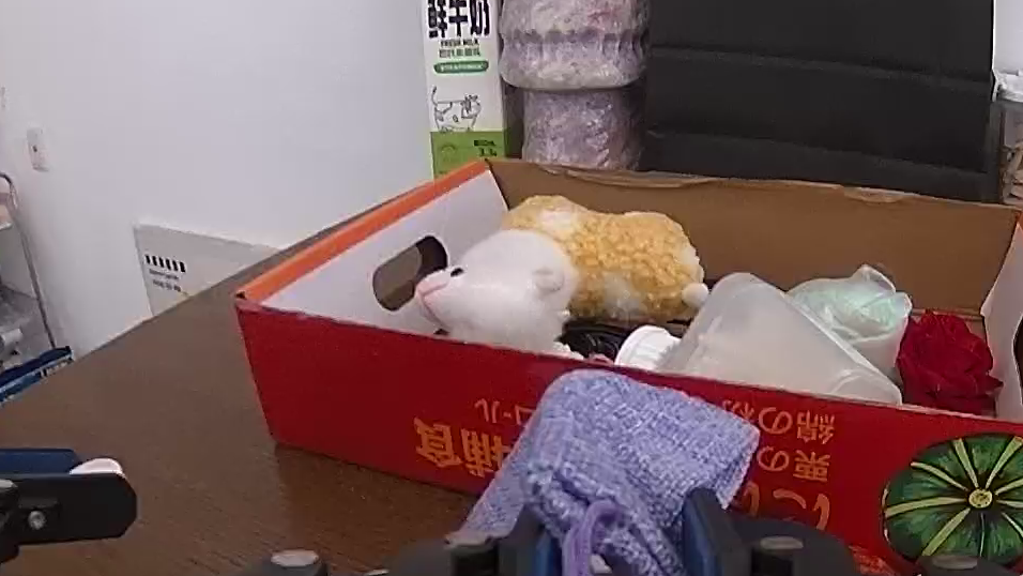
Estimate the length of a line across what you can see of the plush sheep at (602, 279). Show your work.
True size ≈ 4.9 cm
Endpoints: (596, 318), (613, 215)
Size in pixels = √((613 − 596)² + (318 − 215)²) = 104 px
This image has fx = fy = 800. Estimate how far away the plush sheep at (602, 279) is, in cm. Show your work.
Depth = focal length × true size ÷ size in pixels = 800 × 4.9 ÷ 104 = 37.7 cm
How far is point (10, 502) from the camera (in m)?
0.147
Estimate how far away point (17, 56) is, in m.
1.172
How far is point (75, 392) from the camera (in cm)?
37.0
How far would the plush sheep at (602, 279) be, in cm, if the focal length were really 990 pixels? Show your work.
Depth = focal length × true size ÷ size in pixels = 990 × 4.9 ÷ 104 = 46.6 cm
